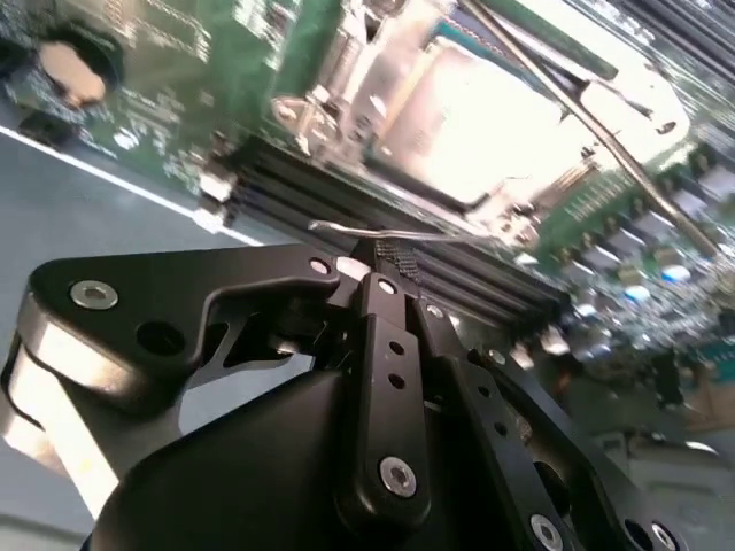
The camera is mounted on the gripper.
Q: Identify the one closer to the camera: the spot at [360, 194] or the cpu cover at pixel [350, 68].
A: cpu cover at pixel [350, 68]
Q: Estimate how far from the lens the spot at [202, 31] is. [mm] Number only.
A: 129
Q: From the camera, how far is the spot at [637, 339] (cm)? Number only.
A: 19.9
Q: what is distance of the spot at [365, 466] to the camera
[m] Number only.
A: 0.062
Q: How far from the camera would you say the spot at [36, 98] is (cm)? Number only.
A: 16.4
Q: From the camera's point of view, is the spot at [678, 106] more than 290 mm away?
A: No
